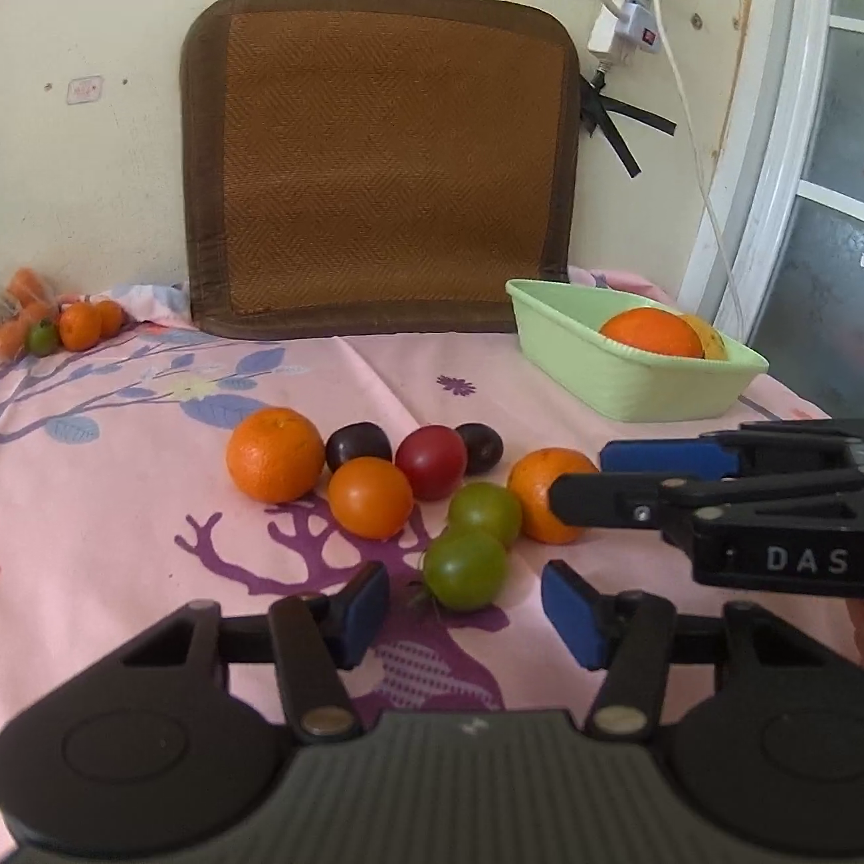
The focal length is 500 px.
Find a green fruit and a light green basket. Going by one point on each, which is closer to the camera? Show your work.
Green fruit: at (488, 508), depth ≈ 17.4 cm
Light green basket: at (629, 385), depth ≈ 28.2 cm
Comparison: 17.4 < 28.2
Closer: green fruit
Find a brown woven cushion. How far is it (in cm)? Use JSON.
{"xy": [381, 157], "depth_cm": 37.2}
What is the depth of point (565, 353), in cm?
31.6
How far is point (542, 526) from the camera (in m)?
0.19
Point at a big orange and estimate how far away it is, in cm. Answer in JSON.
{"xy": [274, 454], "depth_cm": 17.5}
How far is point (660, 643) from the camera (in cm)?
7.8
